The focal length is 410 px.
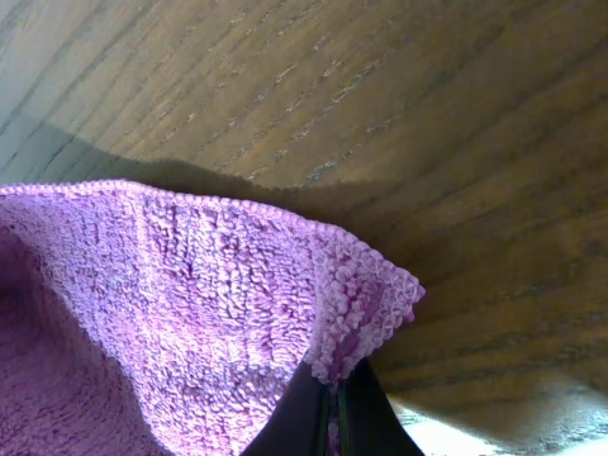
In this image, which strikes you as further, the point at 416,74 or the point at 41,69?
the point at 41,69

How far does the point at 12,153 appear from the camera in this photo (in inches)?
6.55

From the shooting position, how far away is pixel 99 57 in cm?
12.4

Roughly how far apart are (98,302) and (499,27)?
137 millimetres

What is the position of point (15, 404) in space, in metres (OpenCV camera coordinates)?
(-0.096, 0.059, 0.143)

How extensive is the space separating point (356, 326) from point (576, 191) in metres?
0.046

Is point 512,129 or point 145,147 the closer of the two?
point 512,129

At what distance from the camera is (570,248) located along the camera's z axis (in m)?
0.066

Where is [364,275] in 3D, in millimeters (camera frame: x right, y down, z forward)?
(12, 9, 82)

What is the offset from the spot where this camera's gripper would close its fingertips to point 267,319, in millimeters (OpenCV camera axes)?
(-15, -12, 8)

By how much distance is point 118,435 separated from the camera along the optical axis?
0.141 metres

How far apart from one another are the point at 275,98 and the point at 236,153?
0.059 ft

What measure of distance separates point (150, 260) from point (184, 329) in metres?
0.022

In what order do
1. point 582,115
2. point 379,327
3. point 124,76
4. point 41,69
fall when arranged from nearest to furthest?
point 582,115 → point 379,327 → point 124,76 → point 41,69

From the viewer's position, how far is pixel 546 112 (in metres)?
0.064

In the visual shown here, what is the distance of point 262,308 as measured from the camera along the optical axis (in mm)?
103

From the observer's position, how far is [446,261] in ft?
0.259

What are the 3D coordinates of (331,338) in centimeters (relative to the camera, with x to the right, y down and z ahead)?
(0.6, 2.2, 8.3)

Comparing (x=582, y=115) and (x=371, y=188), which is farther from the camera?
(x=371, y=188)

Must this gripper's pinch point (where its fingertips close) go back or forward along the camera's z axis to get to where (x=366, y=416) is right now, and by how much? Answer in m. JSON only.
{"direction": "back", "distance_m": 0.029}

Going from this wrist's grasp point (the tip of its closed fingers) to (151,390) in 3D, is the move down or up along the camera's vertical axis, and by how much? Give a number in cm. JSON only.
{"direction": "down", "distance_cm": 1.8}

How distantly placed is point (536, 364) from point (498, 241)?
0.024m

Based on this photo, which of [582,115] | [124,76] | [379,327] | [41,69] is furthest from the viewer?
[41,69]

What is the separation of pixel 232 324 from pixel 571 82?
3.58 inches

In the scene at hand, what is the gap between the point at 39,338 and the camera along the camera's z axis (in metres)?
0.153

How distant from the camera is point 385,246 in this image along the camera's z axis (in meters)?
0.085

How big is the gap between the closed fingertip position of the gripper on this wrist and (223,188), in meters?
0.054
